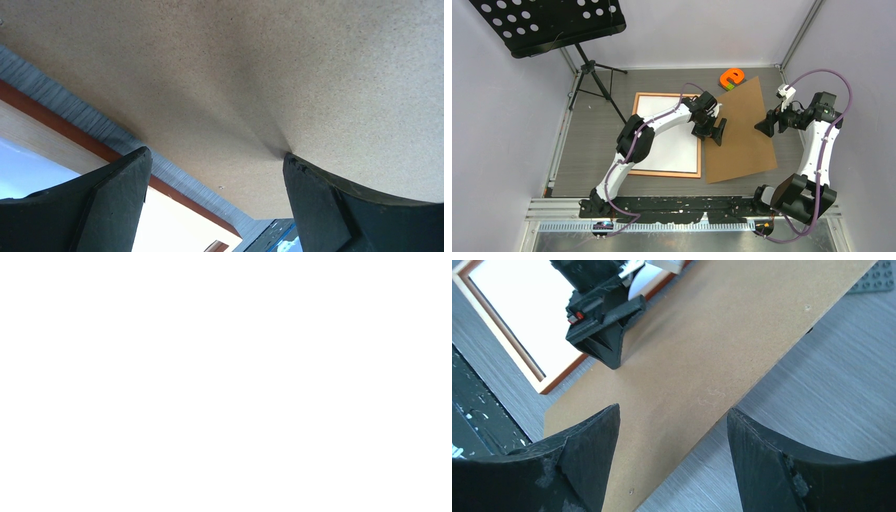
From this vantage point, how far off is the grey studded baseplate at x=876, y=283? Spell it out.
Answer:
thirty-five centimetres
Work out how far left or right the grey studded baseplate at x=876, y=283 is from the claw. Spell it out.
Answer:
thirty-two centimetres right
